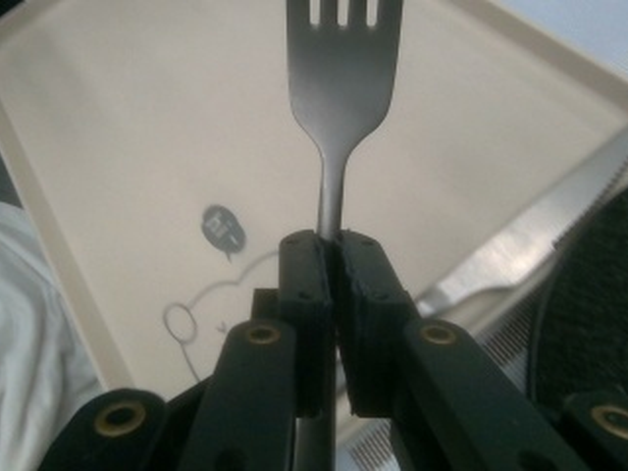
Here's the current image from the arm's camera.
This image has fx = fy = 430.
Q1. Compute the depth difference, pixel <550, 369> minus pixel <326, 101>.
[1] 3 cm
[2] 6 cm
A1. [2]

Q2. Depth of pixel <603, 281> from the viewer?
[1] 7 cm
[2] 16 cm
A2. [2]

Q3. How far does pixel <218, 179> lie from the point of view of this shot?
[1] 46 cm
[2] 33 cm
[3] 23 cm
[4] 16 cm
A3. [3]

